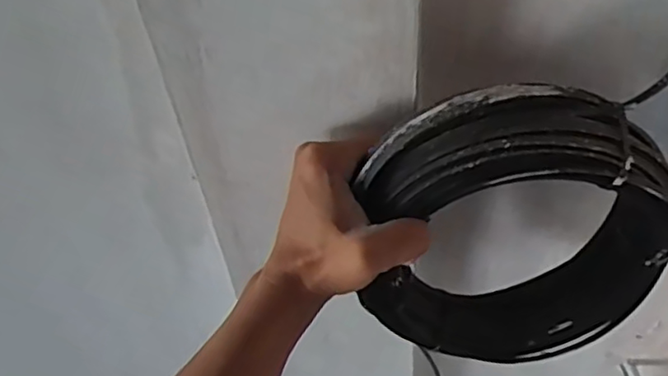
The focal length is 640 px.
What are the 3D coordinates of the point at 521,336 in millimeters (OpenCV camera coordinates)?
(129, 102, 434)

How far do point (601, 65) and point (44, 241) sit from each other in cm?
54.1

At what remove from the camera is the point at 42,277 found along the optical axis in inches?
28.36

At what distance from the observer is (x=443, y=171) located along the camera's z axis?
33.1cm

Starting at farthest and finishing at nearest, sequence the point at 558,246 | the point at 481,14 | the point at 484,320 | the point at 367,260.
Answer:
the point at 558,246
the point at 484,320
the point at 481,14
the point at 367,260

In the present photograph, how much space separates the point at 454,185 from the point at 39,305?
2.054 ft

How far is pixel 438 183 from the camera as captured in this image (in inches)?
13.14

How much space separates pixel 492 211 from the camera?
0.490 m

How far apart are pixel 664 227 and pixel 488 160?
0.408 ft

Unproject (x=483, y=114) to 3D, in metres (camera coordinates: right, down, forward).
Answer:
(0.080, -0.039, 0.340)

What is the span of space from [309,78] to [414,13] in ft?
0.253

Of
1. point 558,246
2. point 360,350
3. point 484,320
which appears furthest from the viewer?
point 360,350

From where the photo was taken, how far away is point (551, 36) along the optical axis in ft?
1.240

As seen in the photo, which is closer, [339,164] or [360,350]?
[339,164]

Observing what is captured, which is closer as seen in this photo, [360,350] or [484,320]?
[484,320]

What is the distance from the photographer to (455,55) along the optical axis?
387 millimetres

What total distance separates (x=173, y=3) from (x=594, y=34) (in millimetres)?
242

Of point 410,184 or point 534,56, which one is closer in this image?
point 410,184

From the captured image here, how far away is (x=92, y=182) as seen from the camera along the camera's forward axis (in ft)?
1.939

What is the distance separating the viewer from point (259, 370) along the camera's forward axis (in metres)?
0.357

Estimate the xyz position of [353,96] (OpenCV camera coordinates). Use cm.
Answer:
(1.2, -5.4, 37.4)

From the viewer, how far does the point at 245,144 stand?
410 mm

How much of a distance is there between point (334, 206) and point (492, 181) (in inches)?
3.34
